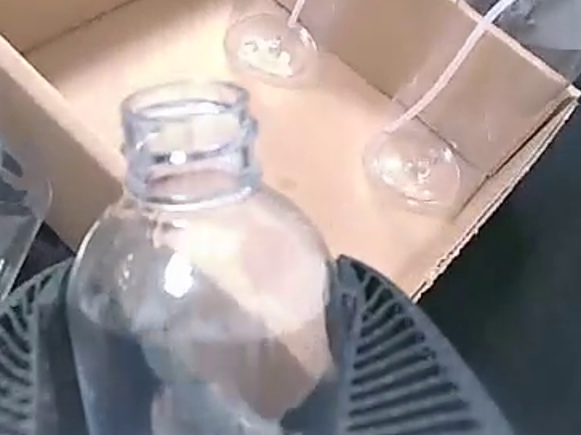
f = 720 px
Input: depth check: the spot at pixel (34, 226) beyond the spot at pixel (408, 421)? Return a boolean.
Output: true
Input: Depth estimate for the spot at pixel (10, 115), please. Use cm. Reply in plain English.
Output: Somewhere near 18.8 centimeters.
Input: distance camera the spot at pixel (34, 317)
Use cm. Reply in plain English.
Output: It's about 10.4 centimeters away.
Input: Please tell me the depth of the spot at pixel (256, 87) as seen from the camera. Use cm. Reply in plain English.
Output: About 27.3 centimeters.
